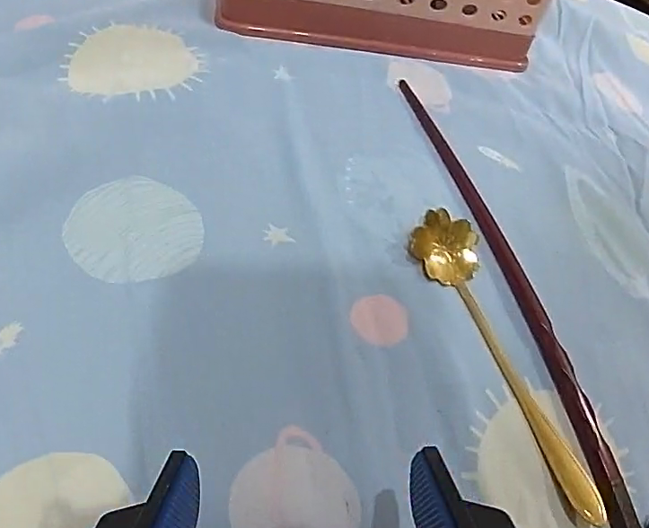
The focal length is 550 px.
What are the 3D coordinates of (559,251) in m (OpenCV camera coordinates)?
(0.096, -0.006, 0.213)

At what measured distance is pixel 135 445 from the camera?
0.13 m

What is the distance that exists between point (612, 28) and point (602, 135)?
0.513 feet

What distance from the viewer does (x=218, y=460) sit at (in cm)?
13.7

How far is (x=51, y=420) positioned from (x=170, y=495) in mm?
57

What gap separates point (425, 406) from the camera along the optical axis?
0.16 m

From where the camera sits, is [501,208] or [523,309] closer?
[523,309]

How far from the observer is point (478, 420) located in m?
0.16

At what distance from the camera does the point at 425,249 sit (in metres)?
0.19

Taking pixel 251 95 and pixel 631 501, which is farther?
pixel 251 95

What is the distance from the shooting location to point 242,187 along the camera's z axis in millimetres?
199

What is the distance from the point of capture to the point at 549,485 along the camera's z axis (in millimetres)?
149

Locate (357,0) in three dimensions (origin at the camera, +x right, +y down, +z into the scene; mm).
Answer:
(18, -136, 261)

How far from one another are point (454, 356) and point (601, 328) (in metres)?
0.07

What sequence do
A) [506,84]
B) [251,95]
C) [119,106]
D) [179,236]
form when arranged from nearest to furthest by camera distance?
[179,236], [119,106], [251,95], [506,84]

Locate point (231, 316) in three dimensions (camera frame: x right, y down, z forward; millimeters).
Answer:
(-28, 16, 165)

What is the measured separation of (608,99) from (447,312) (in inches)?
8.89

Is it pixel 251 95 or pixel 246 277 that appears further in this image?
pixel 251 95

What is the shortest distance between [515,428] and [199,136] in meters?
0.16

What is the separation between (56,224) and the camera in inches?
6.77

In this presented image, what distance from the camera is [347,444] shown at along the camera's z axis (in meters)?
0.15

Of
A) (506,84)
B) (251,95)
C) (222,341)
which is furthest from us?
(506,84)

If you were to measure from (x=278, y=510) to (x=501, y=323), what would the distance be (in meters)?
0.10
